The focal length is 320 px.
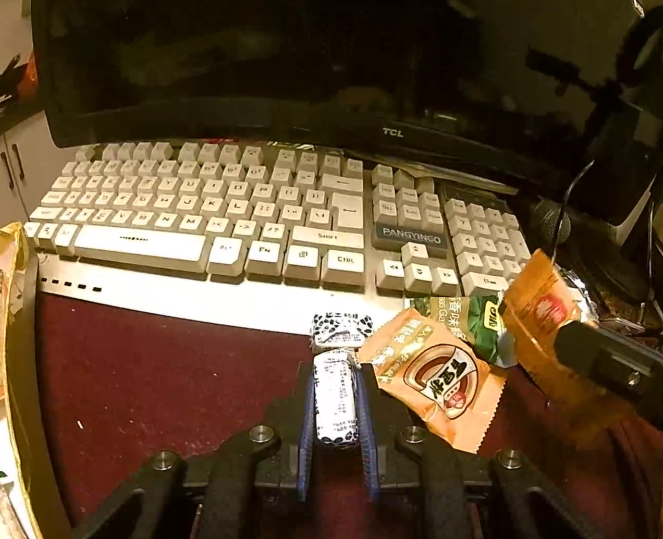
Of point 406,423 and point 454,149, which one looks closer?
point 406,423

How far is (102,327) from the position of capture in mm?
157

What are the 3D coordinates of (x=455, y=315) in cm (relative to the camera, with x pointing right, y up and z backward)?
(7.0, -2.5, -17.1)

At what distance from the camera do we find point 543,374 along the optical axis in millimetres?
109

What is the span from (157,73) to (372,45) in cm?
18.0

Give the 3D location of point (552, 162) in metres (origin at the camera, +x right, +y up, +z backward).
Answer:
(0.232, 0.117, -0.265)

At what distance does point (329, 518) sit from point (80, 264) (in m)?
0.225

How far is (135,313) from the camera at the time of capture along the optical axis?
0.169 meters

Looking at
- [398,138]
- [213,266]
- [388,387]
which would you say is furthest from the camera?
[398,138]

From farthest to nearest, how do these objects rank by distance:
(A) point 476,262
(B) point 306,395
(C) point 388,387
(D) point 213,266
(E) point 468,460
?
1. (A) point 476,262
2. (D) point 213,266
3. (C) point 388,387
4. (B) point 306,395
5. (E) point 468,460

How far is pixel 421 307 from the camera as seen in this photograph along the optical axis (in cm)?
18.2

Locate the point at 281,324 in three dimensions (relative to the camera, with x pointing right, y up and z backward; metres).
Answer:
(-0.029, -0.032, -0.181)

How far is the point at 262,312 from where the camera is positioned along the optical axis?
0.184 meters

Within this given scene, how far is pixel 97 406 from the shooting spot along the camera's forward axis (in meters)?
0.121

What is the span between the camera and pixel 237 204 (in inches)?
8.34

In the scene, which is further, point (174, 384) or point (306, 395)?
point (174, 384)

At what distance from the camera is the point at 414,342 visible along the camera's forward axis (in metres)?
0.151

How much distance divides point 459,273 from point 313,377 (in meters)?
0.148

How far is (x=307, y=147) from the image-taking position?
0.264 m

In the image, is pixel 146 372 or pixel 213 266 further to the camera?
pixel 213 266

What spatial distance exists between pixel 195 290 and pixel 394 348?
0.123 meters

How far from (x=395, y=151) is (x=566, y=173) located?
0.656 feet

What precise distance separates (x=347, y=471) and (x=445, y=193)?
227 millimetres
